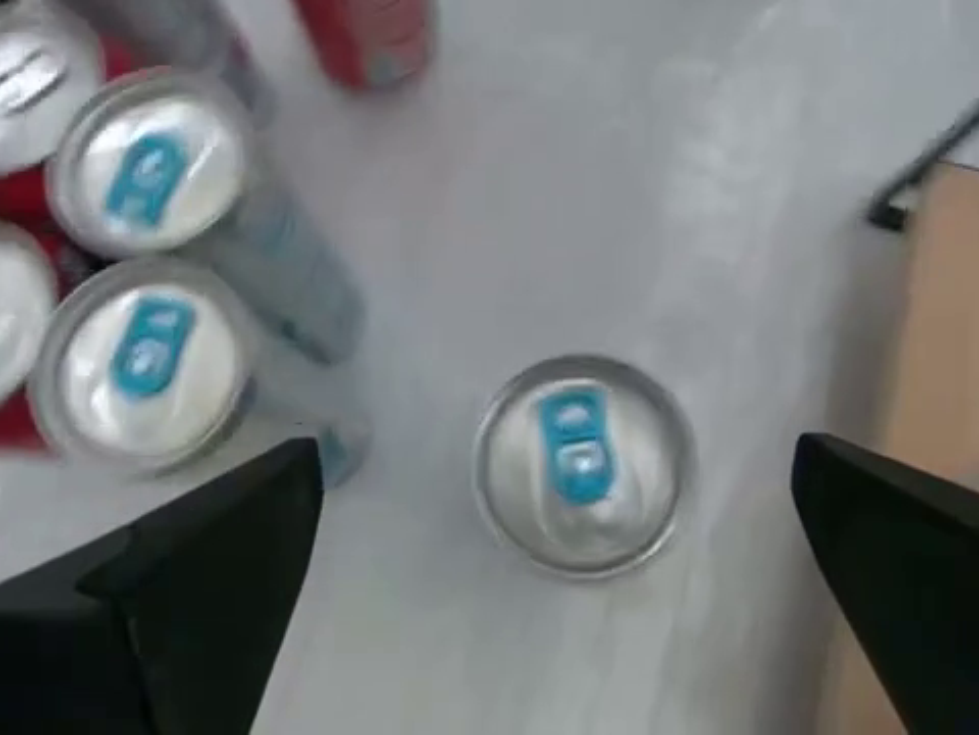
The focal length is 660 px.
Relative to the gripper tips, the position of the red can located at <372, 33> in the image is higher.
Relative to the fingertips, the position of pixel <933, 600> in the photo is lower.
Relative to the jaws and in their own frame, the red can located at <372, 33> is 6.0 cm to the left, 8.9 cm up and 20.6 cm forward.
